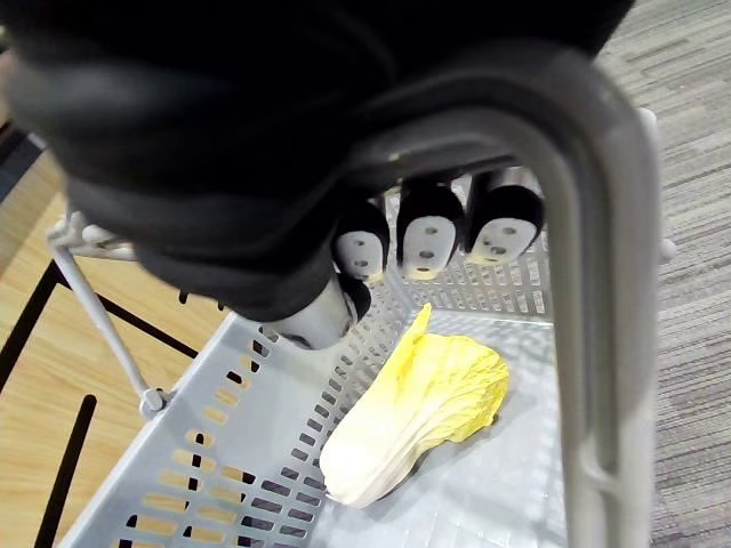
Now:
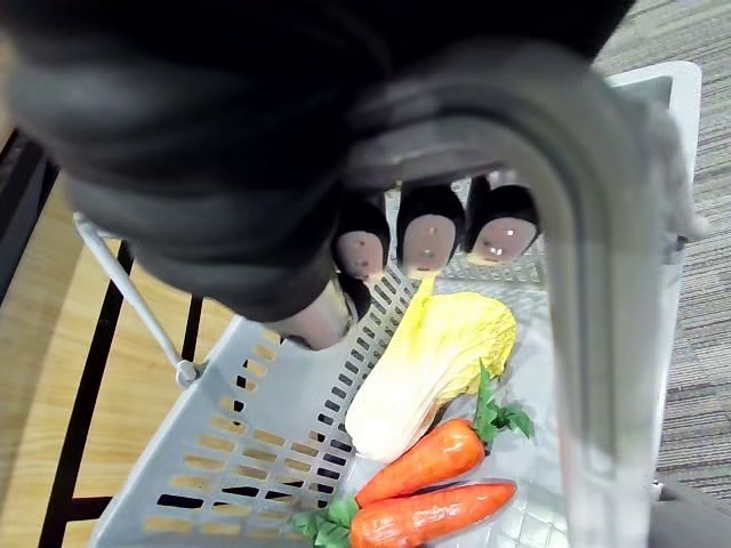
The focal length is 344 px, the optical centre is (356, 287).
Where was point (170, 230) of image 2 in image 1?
on the gripper
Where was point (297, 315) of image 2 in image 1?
on the gripper
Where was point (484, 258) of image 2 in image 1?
on the gripper
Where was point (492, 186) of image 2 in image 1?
on the gripper
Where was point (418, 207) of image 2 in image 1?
on the gripper
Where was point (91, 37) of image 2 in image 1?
on the gripper
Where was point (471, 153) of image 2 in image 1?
on the gripper
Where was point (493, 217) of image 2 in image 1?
on the gripper
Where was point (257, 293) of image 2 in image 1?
on the gripper
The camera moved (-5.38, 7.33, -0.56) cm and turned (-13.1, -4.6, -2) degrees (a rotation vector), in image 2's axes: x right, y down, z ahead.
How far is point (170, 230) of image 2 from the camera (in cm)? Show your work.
Match in image 1: it moves with the camera, so can't triangulate
Estimated depth ≈ 6.0 cm
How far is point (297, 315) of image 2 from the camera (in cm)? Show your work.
Match in image 1: it moves with the camera, so can't triangulate
Estimated depth ≈ 8.9 cm
